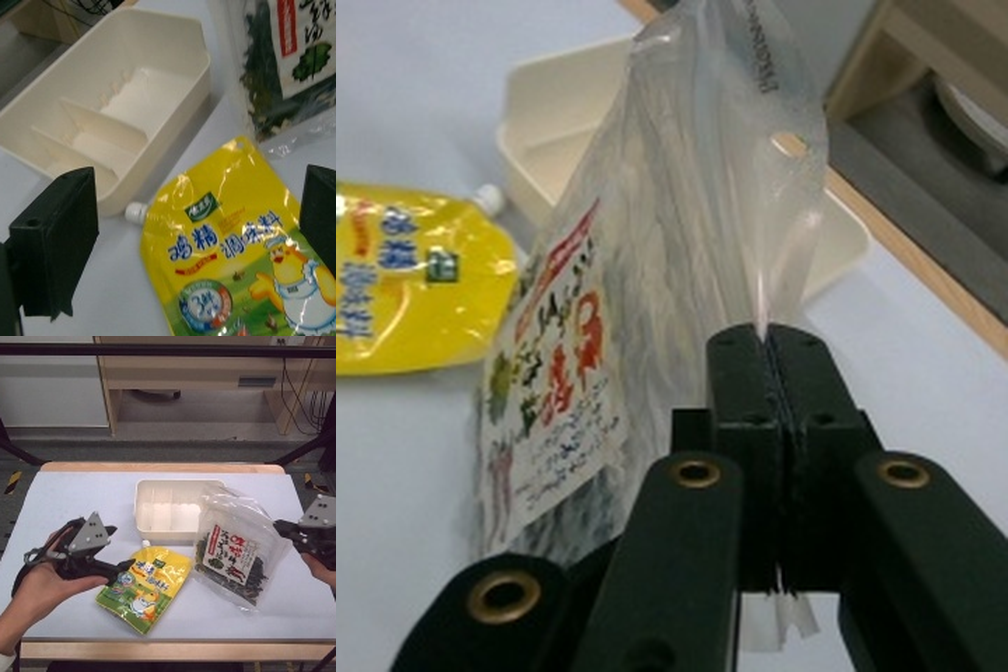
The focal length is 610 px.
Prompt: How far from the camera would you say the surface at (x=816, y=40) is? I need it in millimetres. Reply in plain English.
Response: The range from the camera to the surface at (x=816, y=40) is 1533 millimetres.

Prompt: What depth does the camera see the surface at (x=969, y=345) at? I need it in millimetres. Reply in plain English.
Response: Relative to the camera, the surface at (x=969, y=345) sits at a depth of 489 millimetres.

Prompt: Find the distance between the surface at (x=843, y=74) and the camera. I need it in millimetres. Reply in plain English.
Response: The surface at (x=843, y=74) lies at roughly 1528 millimetres from the camera.

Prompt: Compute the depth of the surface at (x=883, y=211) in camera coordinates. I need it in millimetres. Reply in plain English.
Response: Measured from the camera, the surface at (x=883, y=211) is 1552 millimetres away.

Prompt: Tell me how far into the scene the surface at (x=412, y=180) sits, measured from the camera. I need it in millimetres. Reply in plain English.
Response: The depth at the surface at (x=412, y=180) is 429 millimetres.

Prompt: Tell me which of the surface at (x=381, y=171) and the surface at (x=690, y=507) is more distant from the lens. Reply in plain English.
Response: Of the surface at (x=381, y=171) and the surface at (x=690, y=507), the one with the larger depth is the surface at (x=381, y=171).

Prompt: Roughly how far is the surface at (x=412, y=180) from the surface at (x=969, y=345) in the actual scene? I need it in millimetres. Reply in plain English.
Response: The surface at (x=969, y=345) lies at a distance from the surface at (x=412, y=180) of about 445 millimetres.

